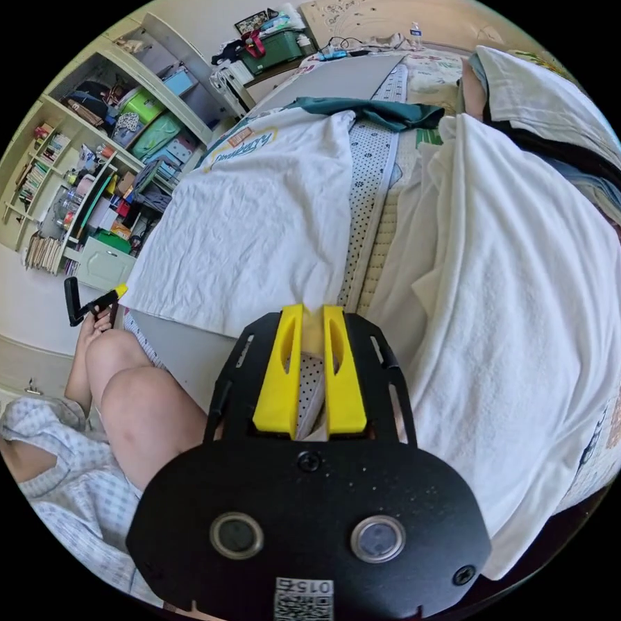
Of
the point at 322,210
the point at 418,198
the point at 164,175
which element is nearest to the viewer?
the point at 418,198

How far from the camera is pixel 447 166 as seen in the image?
0.10 metres

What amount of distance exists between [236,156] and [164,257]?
296 millimetres

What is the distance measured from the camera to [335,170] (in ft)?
0.82

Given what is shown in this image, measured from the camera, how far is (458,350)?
0.09 metres

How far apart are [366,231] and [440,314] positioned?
151 mm

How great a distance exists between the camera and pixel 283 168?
28.6cm

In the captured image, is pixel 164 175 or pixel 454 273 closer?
pixel 454 273

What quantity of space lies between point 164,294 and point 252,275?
0.735ft

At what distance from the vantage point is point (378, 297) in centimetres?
18.3

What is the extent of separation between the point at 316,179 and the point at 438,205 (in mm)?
194

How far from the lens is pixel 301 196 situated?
0.25 m

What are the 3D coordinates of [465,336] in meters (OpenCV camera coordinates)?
(0.085, 0.014, 0.088)

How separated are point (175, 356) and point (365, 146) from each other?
1.516 feet

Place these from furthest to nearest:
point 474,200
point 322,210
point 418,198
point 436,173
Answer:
point 322,210 > point 418,198 > point 436,173 > point 474,200

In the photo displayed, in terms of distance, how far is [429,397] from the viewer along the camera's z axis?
0.304 ft

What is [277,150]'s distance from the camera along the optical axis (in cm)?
31.3

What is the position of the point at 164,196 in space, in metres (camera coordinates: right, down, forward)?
(-1.494, -1.174, 1.505)

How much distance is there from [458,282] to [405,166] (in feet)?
0.78

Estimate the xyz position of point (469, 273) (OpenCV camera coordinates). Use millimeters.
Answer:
(91, -22, 90)

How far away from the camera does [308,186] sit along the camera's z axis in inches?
9.91

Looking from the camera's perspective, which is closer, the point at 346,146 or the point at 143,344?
the point at 346,146
